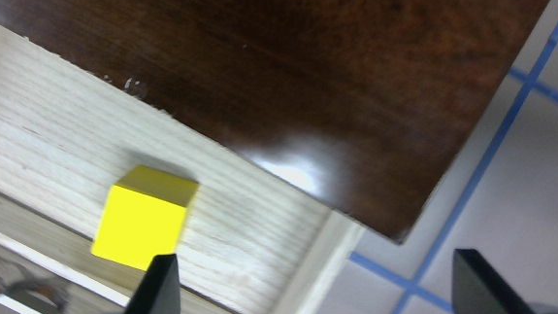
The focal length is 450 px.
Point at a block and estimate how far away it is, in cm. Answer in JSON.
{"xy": [148, 202], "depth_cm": 29.1}
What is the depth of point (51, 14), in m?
0.236
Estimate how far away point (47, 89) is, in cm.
32.7
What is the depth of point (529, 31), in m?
0.243
